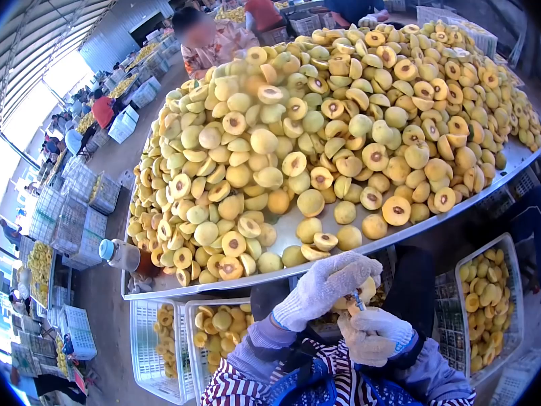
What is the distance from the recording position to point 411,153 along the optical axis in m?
0.418

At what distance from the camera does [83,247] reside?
1.244m

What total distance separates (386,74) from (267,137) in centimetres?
42.5

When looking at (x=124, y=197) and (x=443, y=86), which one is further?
(x=124, y=197)

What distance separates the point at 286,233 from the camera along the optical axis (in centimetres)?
59.8

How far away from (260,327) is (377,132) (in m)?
0.489

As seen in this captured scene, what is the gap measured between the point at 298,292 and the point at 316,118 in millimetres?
445

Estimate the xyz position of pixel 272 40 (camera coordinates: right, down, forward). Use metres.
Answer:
(0.031, -2.139, 2.127)

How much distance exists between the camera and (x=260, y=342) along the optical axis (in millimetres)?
254

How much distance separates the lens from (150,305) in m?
0.906

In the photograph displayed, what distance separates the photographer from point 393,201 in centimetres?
46.8

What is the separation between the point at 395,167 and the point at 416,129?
126 millimetres

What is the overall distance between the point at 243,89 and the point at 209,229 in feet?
1.381

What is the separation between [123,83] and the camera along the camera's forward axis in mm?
2934

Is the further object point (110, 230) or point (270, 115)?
point (110, 230)

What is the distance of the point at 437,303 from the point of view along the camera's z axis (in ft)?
1.969

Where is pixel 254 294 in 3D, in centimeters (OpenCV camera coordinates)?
(-3.9, 22.7, 48.4)

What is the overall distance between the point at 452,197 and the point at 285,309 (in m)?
0.479

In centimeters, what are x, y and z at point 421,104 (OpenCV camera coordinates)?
(42.5, -27.3, 41.9)

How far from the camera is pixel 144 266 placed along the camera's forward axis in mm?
652
